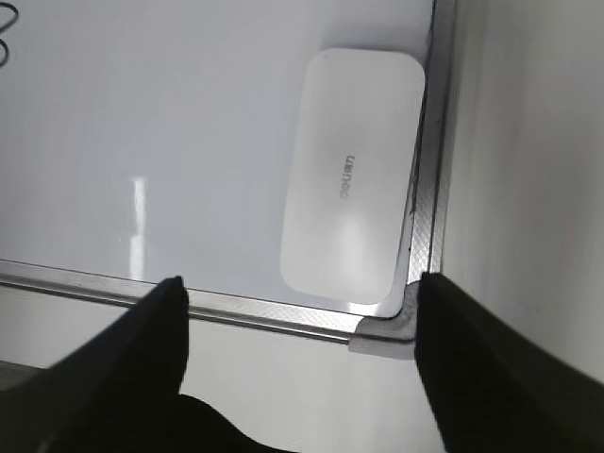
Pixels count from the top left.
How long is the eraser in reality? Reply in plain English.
close to 13.6 centimetres

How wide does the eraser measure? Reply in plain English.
Something like 6.4 centimetres.

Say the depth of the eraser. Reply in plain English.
Around 24.5 centimetres.

